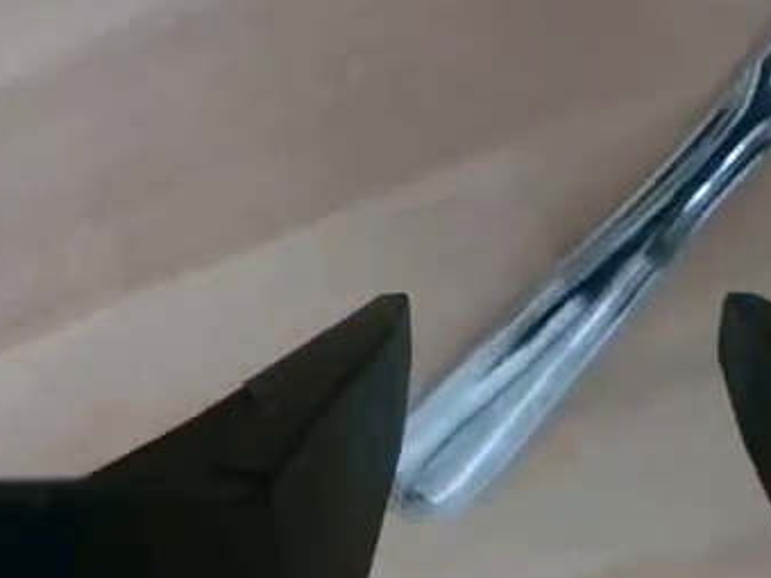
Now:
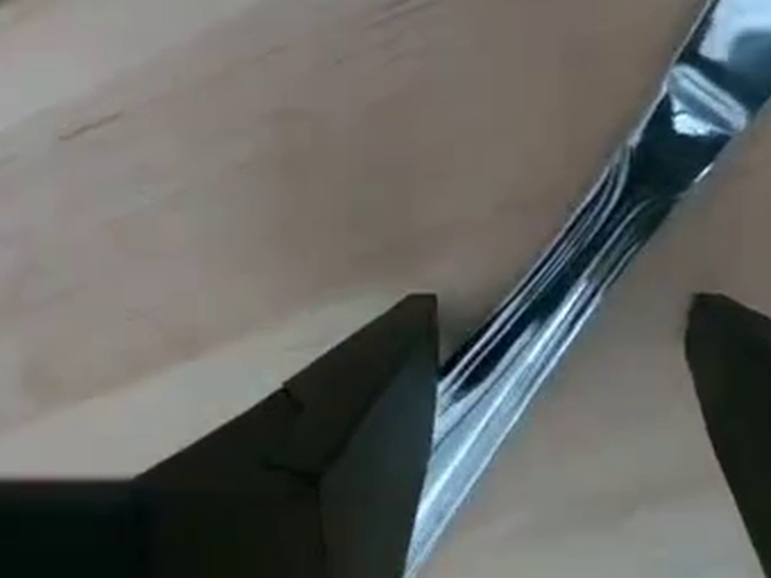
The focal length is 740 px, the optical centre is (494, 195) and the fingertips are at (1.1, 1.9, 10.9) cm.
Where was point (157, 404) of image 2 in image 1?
[232, 288]
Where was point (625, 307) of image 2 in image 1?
[724, 230]
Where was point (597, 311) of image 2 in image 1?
[697, 234]
